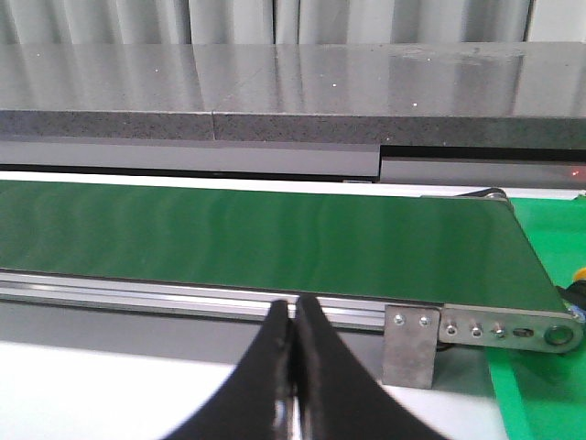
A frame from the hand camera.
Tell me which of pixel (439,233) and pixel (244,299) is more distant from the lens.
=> pixel (439,233)
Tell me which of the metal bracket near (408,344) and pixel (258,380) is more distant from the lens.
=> the metal bracket near (408,344)
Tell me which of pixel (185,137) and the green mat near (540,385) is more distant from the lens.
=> pixel (185,137)
